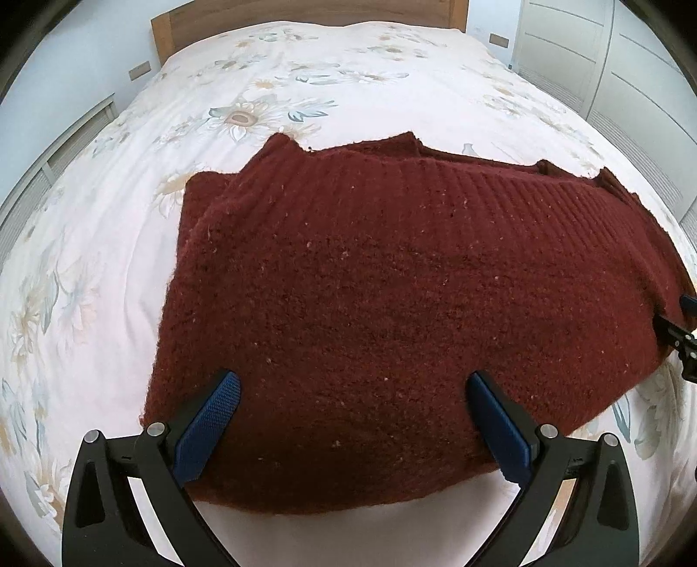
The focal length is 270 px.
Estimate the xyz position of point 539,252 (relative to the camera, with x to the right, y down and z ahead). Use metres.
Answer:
(0.114, -0.025, 0.132)

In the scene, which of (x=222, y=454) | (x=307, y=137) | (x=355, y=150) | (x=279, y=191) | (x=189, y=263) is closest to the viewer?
(x=222, y=454)

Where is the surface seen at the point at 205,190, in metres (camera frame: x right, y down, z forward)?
(-0.099, -0.071, 0.155)

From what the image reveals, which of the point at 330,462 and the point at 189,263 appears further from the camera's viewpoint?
the point at 189,263

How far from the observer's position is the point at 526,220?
0.145m

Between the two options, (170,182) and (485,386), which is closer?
(485,386)

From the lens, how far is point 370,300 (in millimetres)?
118

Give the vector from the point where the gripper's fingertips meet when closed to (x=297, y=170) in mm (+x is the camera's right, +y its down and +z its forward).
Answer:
(-34, -114, 27)

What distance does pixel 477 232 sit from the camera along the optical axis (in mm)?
136

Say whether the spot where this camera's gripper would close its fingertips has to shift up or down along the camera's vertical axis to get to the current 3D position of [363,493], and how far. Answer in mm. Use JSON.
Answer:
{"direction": "down", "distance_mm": 49}

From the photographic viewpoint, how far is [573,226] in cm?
14.7

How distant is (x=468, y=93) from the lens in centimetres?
37.1

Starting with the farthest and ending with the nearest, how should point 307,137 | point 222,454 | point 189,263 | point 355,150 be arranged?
point 307,137
point 355,150
point 189,263
point 222,454

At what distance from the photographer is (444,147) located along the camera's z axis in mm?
233

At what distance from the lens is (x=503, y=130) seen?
11.09 inches

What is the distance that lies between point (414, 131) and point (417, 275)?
8.47 inches

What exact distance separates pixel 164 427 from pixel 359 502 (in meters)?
0.084

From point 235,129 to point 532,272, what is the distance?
34.2 centimetres

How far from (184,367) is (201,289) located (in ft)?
0.122

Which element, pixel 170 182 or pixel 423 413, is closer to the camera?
pixel 423 413

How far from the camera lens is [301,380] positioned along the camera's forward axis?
0.104 m

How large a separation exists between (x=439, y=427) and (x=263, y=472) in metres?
0.074

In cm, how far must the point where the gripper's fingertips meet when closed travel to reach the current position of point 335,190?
9.7

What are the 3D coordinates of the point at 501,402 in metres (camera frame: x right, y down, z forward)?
(0.055, 0.040, 0.081)

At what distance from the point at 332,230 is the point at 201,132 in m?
0.305

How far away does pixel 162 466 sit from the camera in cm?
4.5

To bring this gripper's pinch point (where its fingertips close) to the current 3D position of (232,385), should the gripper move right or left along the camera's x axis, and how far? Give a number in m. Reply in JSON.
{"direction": "left", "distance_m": 0.048}
